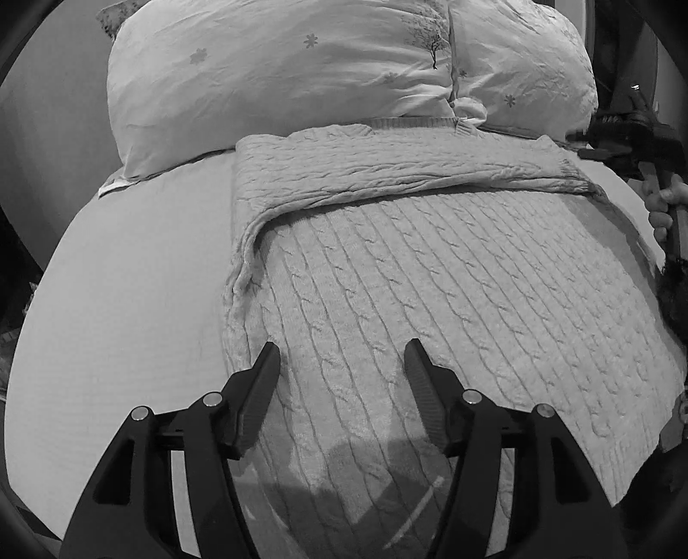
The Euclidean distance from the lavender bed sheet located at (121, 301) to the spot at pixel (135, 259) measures five centimetres.
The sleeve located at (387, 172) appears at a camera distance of twenty centimetres.
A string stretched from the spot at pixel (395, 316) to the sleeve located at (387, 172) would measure thirteen centimetres.
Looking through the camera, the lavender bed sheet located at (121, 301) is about fifteen centimetres away.
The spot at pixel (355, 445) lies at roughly nine centimetres from the camera.
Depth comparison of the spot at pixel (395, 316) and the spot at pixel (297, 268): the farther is the spot at pixel (297, 268).
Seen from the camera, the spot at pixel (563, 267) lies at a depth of fifteen centimetres.
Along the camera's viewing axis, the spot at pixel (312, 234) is eighteen centimetres out.
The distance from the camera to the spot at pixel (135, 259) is eighteen centimetres.
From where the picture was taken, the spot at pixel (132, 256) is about eighteen centimetres away.
